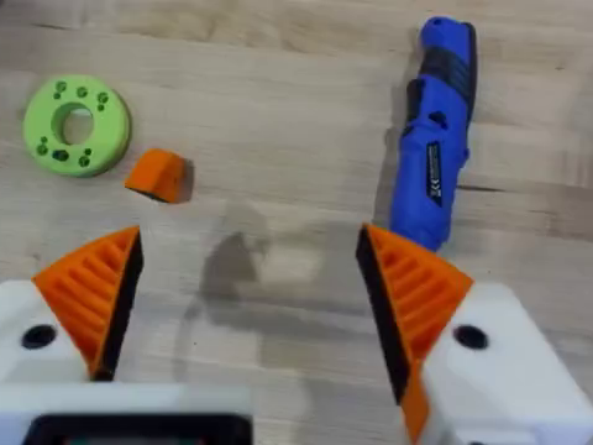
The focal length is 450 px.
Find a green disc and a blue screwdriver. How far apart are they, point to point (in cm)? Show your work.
Green disc: at (78, 120), depth ≈ 40.8 cm
Blue screwdriver: at (436, 136), depth ≈ 35.4 cm
Difference in the image plane ≈ 30.1 cm
Depth difference = 40.8 − 35.4 = 5.4 cm
Distance = √(difference in the image plane² + depth difference²) = √(30.1² + 5.4²) = 30.6 cm
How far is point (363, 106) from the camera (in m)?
0.400
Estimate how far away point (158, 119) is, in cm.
40.7
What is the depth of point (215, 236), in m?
0.398
